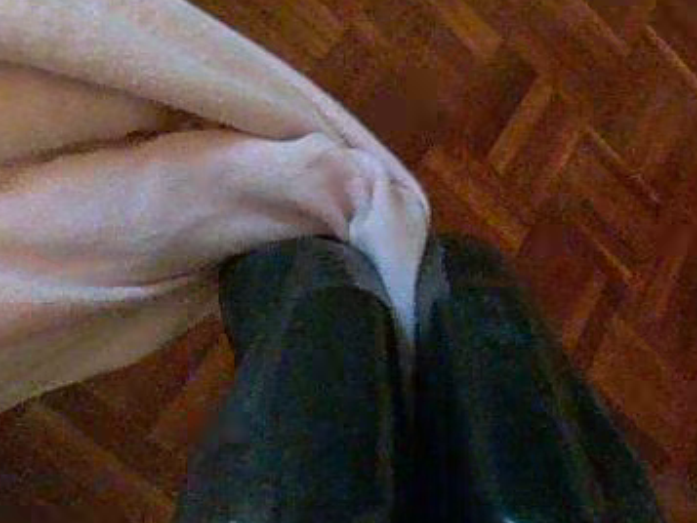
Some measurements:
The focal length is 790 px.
the wooden floor at 559,10 depth value: 95 centimeters
the pink blanket at 10,205 depth estimate: 8 centimeters
est. distance the pink blanket at 10,205 to the wooden floor at 559,10: 96 centimeters
straight-line distance the surface at 157,188 to the surface at 53,307: 2 centimeters
more distant: the surface at 457,120 or the surface at 684,153: The surface at 684,153
camera depth of the surface at 157,188: 8 centimeters
